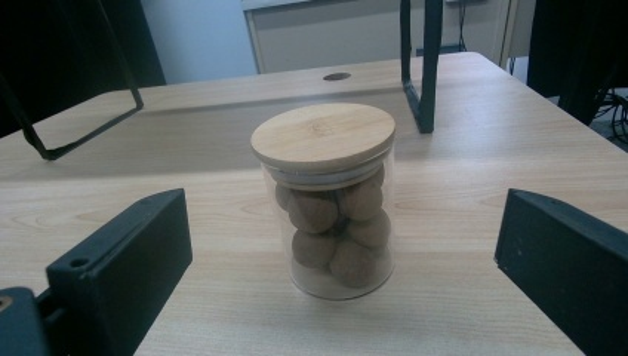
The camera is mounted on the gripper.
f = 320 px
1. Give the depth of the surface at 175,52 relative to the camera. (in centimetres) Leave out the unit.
173.0
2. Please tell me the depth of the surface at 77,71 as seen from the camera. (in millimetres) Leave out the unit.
1509
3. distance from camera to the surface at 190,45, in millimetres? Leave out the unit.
1699
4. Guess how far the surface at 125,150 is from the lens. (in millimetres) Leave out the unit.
418
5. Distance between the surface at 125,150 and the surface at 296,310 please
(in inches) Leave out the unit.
14.1
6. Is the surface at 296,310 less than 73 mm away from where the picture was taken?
no
